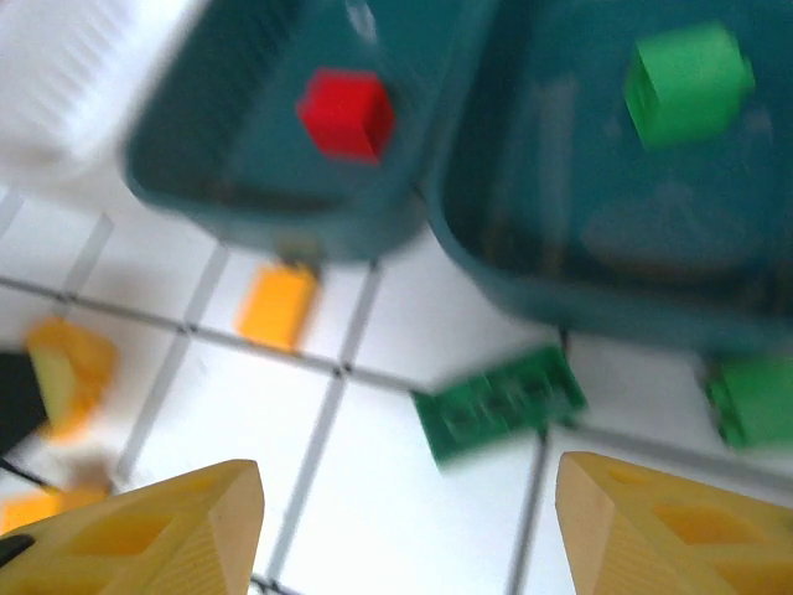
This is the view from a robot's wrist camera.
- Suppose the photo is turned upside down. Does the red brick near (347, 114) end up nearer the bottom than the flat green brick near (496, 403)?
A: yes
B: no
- A
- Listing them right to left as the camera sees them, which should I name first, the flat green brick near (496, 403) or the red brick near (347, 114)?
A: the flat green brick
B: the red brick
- A
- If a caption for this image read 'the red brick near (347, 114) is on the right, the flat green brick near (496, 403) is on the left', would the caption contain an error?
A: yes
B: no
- A
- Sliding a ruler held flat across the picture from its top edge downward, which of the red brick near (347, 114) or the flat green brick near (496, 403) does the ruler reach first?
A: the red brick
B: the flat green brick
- A
